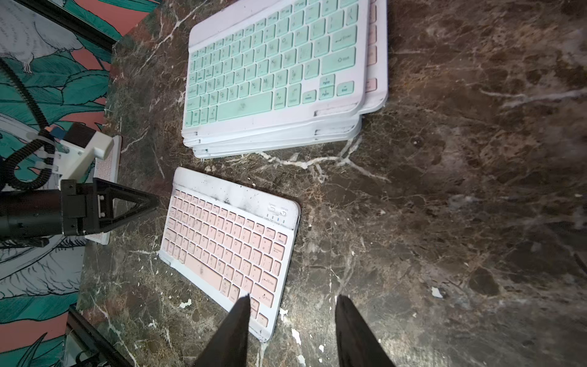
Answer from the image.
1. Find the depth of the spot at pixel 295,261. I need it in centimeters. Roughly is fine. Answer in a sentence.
That's 22 centimetres.
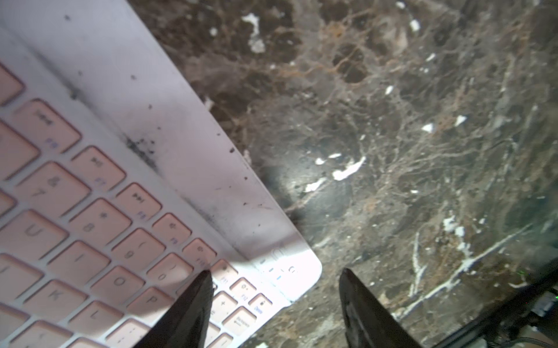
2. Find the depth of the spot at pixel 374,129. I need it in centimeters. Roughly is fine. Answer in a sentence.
That's 11 centimetres.
